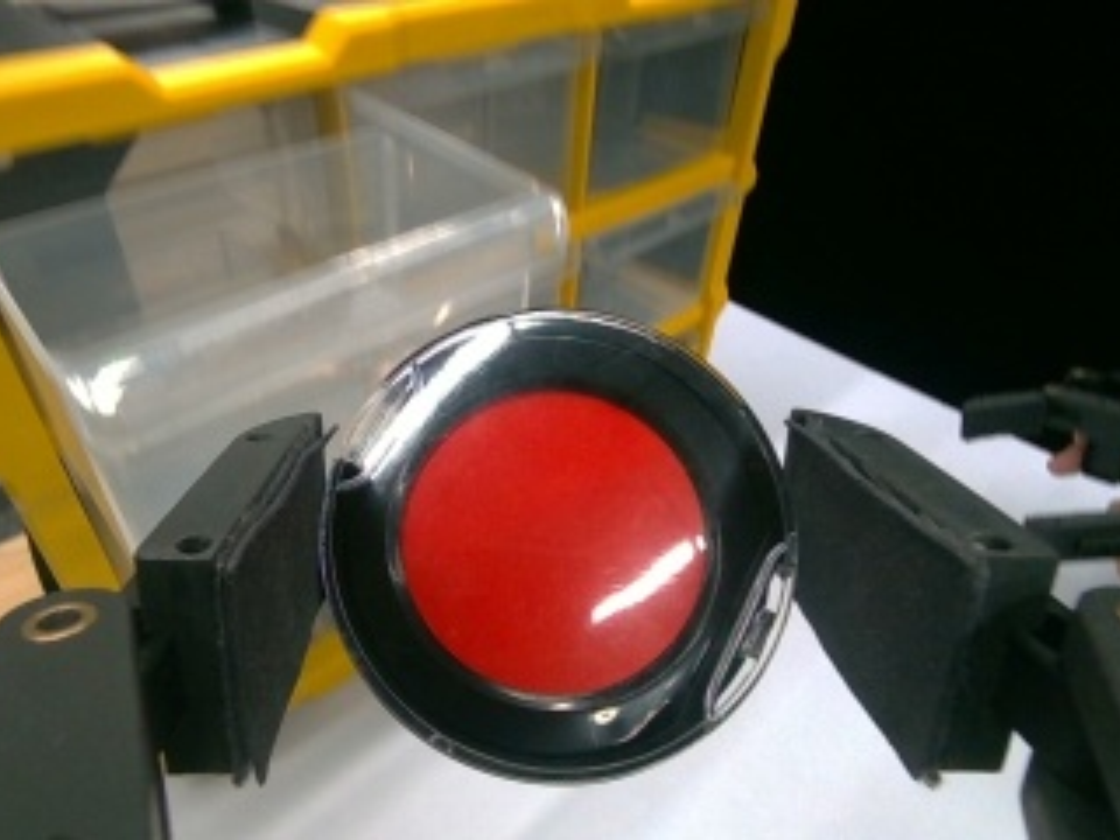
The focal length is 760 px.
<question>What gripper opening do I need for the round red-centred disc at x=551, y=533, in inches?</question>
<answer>Somewhere near 1.3 in.</answer>
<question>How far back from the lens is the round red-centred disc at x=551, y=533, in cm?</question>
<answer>The depth is 8.4 cm.</answer>
